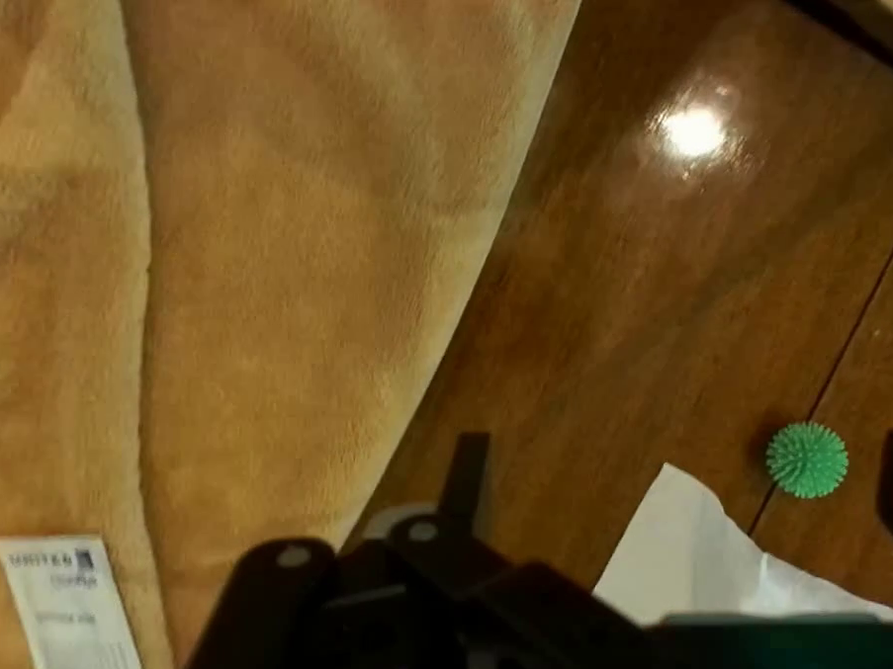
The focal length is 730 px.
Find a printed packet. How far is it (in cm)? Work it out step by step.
Position in the image: (68, 618)
Edge pixels: (24, 634), (122, 604)
Size in the image = √((122 - 24)² + (634 - 604)²) = 102 px
True size ≈ 4.7 cm
Distance from the camera = focal length × true size / size in the image = 730 × 4.7 / 102 = 33.6 cm
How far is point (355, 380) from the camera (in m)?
0.34
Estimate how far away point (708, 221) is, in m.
0.37
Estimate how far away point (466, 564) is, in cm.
10.6
